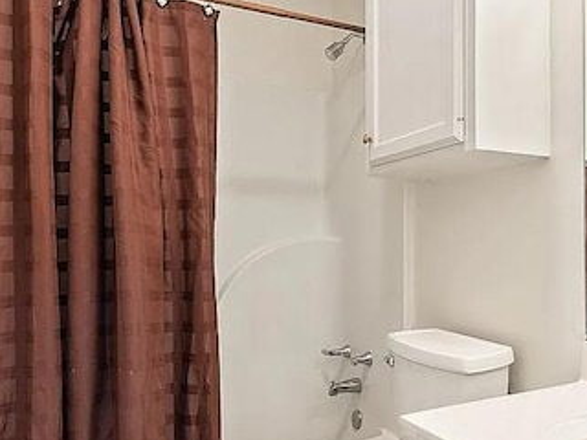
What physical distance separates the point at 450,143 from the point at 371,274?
0.95 m

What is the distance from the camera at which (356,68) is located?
2337 millimetres

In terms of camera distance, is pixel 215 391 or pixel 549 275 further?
pixel 215 391

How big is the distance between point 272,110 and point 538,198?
1.41 m

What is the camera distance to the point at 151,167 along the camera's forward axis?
5.38ft

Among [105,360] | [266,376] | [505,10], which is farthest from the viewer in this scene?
[266,376]

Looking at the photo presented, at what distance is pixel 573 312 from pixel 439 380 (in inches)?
15.6

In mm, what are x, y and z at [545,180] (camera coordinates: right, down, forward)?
(659, -104, 1351)

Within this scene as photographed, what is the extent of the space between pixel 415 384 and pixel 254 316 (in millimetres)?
978

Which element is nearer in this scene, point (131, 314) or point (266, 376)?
point (131, 314)

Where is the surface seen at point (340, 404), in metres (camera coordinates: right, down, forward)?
(0.21, 0.81, 2.31)

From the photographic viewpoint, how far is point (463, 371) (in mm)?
1316

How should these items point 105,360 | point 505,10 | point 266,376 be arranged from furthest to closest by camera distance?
point 266,376 > point 105,360 > point 505,10

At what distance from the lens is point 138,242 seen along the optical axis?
157 centimetres

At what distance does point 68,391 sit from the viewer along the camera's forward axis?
1.53 m

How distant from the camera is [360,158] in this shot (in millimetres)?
2258

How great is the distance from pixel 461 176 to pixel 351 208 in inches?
29.0

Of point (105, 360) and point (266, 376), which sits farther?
point (266, 376)

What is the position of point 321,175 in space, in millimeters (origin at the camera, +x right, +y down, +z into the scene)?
(145, -201, 2563)

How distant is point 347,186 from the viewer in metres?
2.37

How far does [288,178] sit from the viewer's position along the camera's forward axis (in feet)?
8.24

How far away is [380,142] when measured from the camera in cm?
161

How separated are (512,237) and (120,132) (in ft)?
3.64
